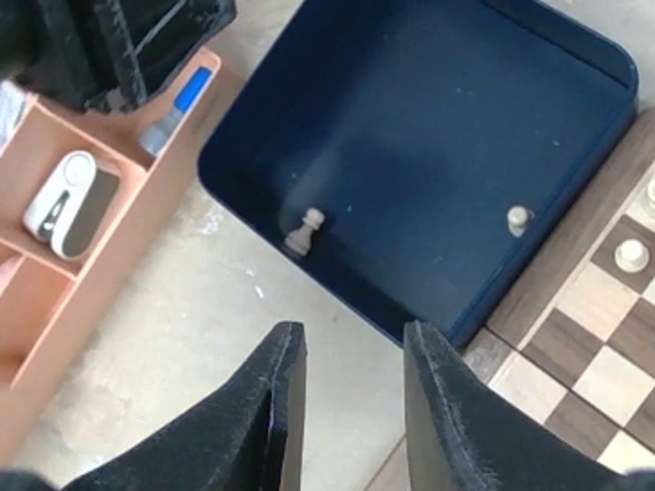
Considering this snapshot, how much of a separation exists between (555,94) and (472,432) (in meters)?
0.381

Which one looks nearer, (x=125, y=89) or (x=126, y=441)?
(x=125, y=89)

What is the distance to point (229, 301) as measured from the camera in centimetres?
49.5

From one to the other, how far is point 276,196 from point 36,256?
0.149 m

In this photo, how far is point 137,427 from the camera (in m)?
0.506

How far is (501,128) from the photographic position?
1.462ft

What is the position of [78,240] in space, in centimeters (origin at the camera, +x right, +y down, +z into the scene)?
(-15.5, -0.3, 49.4)

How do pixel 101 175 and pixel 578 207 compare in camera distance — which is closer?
pixel 578 207

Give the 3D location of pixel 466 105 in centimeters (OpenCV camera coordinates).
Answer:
(8.2, -8.2, 45.6)

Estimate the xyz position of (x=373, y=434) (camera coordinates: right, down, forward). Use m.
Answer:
(0.027, 0.108, 0.447)

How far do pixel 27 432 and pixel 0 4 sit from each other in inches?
13.52

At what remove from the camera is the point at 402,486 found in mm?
411

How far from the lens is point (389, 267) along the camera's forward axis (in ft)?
1.500

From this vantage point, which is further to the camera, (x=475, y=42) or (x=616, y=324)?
(x=475, y=42)

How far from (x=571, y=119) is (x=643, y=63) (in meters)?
0.049

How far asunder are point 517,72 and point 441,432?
389 millimetres

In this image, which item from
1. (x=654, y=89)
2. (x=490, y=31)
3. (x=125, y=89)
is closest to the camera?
(x=125, y=89)

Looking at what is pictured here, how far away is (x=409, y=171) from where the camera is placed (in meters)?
0.463

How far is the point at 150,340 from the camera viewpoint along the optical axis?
1.680ft

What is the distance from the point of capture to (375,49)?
0.484m

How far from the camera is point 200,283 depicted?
50.5 cm

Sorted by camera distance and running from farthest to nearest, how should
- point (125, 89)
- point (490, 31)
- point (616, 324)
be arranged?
point (490, 31), point (616, 324), point (125, 89)

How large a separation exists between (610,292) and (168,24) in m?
0.246
